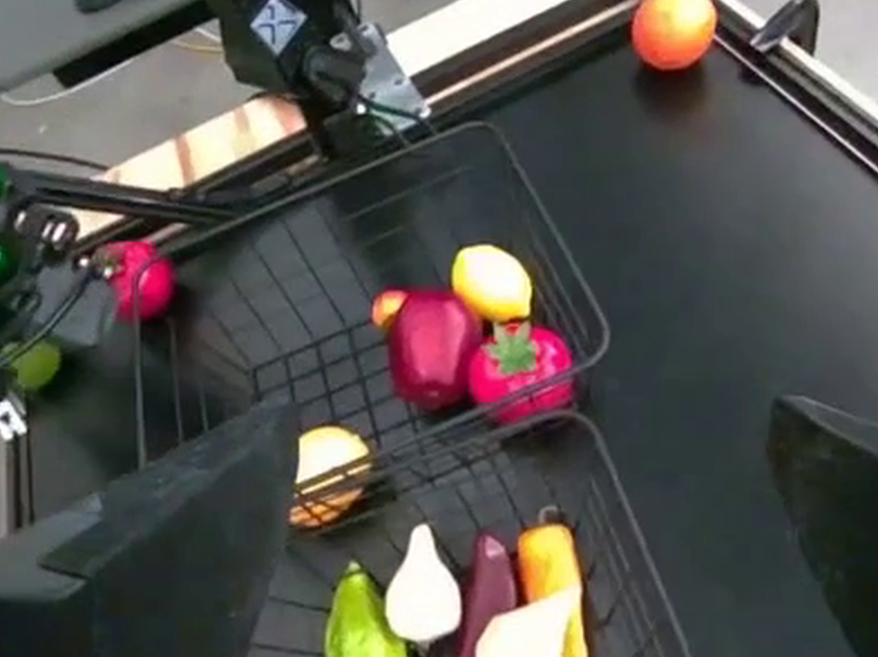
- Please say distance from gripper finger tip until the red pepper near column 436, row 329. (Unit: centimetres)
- 40.0 centimetres
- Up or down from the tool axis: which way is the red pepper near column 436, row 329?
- down
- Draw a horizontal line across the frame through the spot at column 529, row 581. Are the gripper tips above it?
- yes
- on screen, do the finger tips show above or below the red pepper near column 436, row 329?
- below
